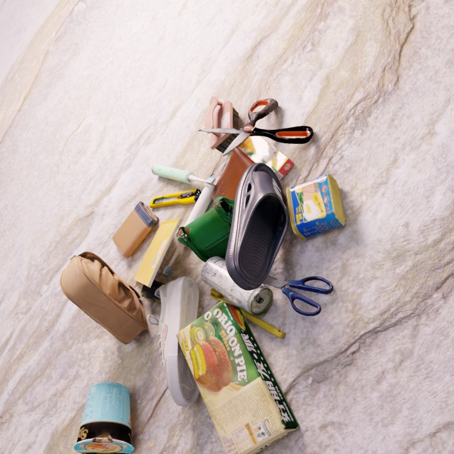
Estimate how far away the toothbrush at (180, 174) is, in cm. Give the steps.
Edge pixels: (151, 168), (215, 184)
True span parallel to the image plane ≈ 14.7 cm
Apparent span = √((215 - 151)² + (184 - 168)²) = 66 px
Focal length ≈ 580 px
Depth = focal length · true span / apparent span = 580 · 14.7 / 66 = 129.2 cm
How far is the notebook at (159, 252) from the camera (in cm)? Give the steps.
Edge pixels: (171, 219), (141, 284)
True span parallel to the image plane ≈ 14.7 cm
Apparent span = √((171 - 141)² + (284 - 219)²) = 72 px
Depth = focal length · true span / apparent span = 580 · 14.7 / 72 = 118.4 cm
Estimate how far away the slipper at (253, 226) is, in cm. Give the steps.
Edge pixels: (268, 166), (248, 289)
True span parallel to the image plane ≈ 22.2 cm
Apparent span = √((268 - 248)² + (289 - 166)²) = 125 px
Depth = focal length · true span / apparent span = 580 · 22.2 / 125 = 103.0 cm
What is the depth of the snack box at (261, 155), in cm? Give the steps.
Edge pixels: (246, 139), (288, 172)
True span parallel to the image plane ≈ 11.0 cm
Apparent span = √((288 - 246)² + (172 - 139)²) = 53 px
Depth = focal length · true span / apparent span = 580 · 11.0 / 53 = 120.4 cm
